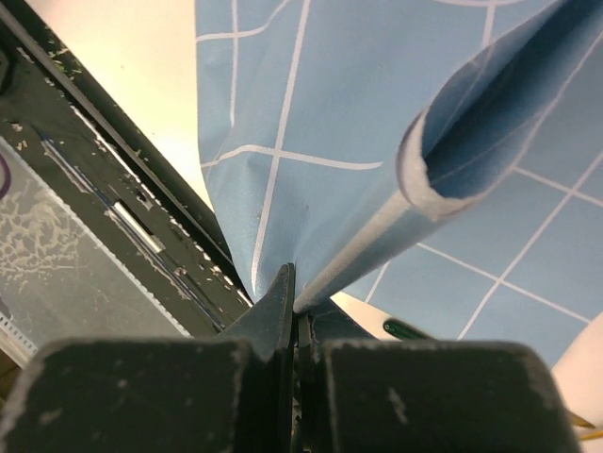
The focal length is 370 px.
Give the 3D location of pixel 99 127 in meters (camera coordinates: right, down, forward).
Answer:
(-0.200, -0.099, 0.361)

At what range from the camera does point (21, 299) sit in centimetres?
56.3

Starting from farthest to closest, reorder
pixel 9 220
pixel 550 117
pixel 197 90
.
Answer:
pixel 9 220 > pixel 197 90 > pixel 550 117

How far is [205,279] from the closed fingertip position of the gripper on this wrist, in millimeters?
273

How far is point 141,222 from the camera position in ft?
1.298

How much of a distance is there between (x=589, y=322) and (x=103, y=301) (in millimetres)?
526

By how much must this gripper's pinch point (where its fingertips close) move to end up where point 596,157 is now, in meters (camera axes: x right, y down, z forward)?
(0.187, -0.061, 0.078)

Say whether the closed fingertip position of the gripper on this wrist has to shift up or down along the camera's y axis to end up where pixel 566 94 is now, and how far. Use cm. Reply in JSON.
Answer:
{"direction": "up", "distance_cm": 9.7}

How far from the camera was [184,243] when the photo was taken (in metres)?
0.386

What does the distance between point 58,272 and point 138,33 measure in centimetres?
35.2

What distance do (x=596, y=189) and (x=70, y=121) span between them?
17.70 inches

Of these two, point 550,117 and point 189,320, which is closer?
point 550,117

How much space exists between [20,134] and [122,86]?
6.30 inches

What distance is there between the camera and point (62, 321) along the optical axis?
1.795 feet

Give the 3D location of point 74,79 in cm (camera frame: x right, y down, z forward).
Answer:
(-21.5, -14.0, 34.5)

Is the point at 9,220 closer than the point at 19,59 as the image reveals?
No

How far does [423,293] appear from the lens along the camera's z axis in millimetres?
314

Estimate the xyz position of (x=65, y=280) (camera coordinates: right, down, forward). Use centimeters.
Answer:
(-32.1, 7.2, 49.6)

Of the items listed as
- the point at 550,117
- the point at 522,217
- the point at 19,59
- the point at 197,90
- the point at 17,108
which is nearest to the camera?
the point at 550,117

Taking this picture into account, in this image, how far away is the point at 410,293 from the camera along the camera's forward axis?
31.8 cm

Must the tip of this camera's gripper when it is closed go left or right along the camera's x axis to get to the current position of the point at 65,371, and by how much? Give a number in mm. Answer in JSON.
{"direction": "left", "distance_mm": 19}

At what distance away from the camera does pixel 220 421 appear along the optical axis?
1.19 inches

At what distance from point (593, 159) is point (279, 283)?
0.750 ft

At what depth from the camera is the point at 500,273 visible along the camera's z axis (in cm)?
28.2

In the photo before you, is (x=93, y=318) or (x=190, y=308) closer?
(x=190, y=308)

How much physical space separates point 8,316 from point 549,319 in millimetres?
758

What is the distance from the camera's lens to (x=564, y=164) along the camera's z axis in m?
0.236
